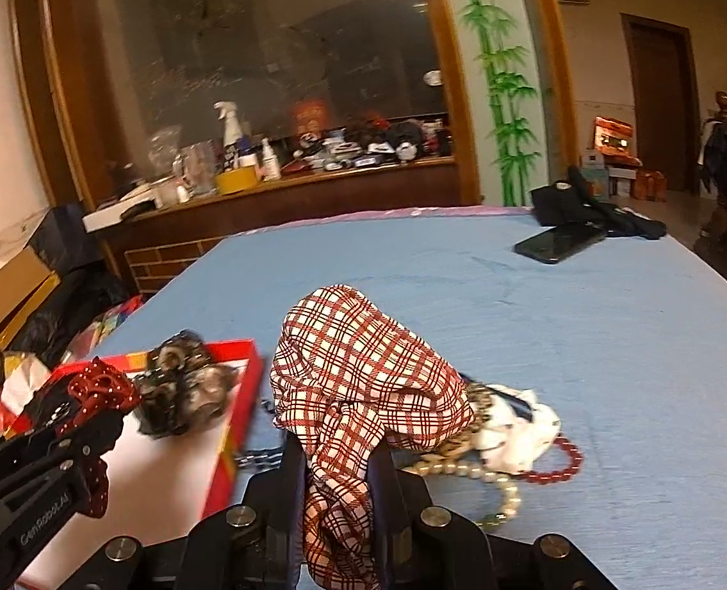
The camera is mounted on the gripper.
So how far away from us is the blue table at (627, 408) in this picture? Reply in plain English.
Depth: 245 millimeters.
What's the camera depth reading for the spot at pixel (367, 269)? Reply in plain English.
I'd estimate 544 millimeters.
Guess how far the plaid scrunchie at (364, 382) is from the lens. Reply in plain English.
119 millimeters.
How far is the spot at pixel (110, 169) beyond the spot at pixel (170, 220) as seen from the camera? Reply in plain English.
Depth difference is 158 millimeters.
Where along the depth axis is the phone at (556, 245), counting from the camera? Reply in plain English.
The depth is 526 millimeters.
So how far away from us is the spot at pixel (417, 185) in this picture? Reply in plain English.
Roughly 883 millimeters from the viewpoint.
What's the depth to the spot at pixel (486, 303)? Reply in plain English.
About 419 millimeters.
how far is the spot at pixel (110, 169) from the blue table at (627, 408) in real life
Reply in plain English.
Close to 1597 millimeters.
